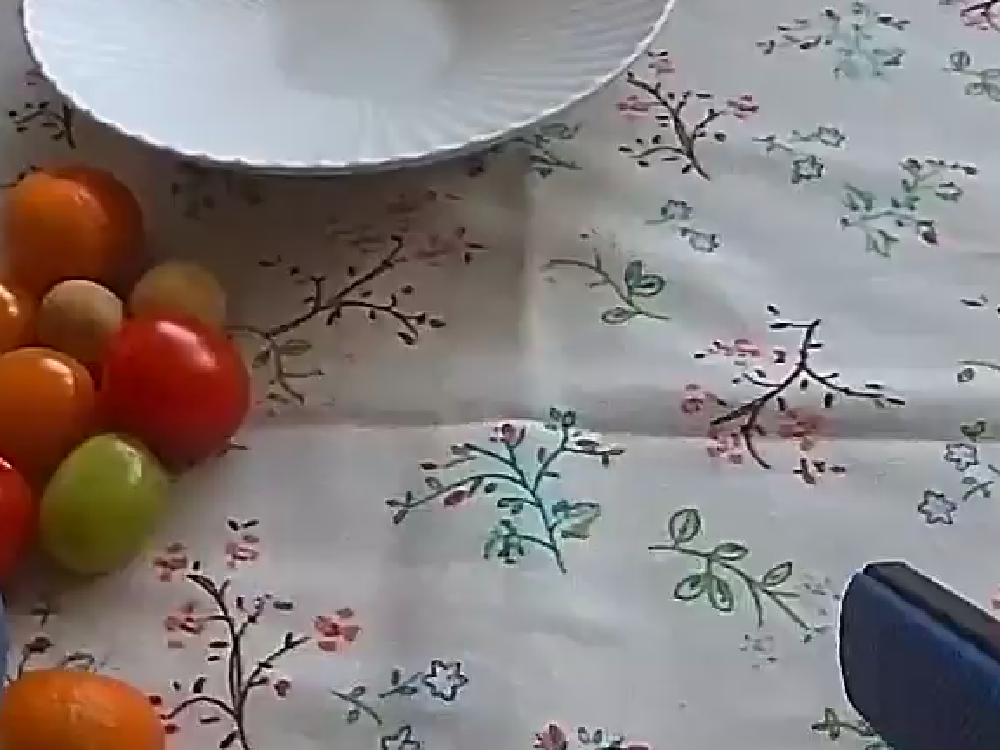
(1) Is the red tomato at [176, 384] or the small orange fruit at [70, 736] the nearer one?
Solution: The small orange fruit
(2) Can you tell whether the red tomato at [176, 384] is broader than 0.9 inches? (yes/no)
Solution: Yes
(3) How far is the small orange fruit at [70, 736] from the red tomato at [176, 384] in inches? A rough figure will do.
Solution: About 4 inches
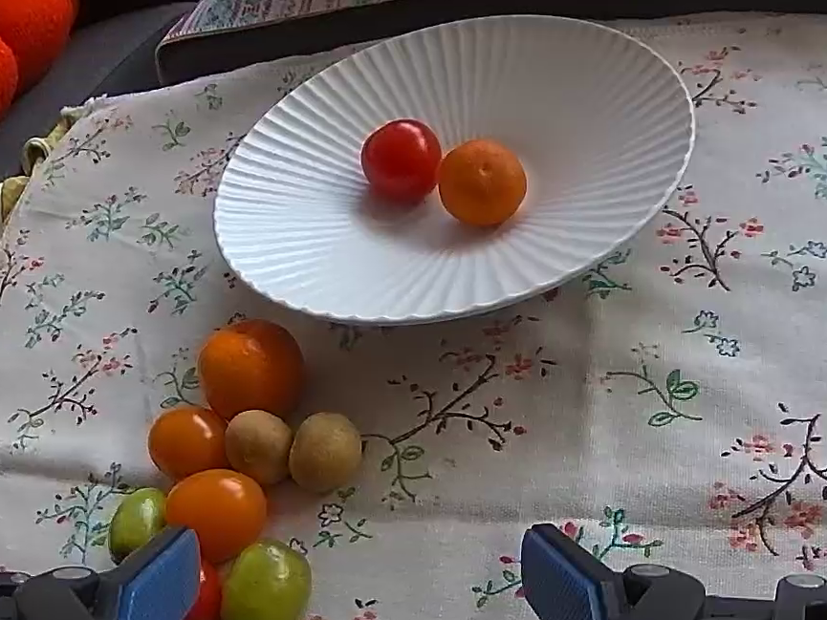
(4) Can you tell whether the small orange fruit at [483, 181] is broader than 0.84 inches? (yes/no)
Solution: Yes
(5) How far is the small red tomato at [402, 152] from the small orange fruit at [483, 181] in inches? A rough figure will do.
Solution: About 2 inches
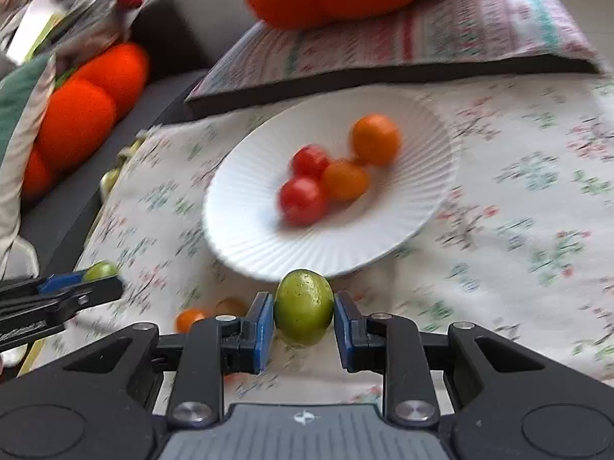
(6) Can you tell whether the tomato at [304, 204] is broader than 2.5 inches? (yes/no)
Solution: No
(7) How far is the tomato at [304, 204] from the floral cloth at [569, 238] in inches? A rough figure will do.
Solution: About 8 inches
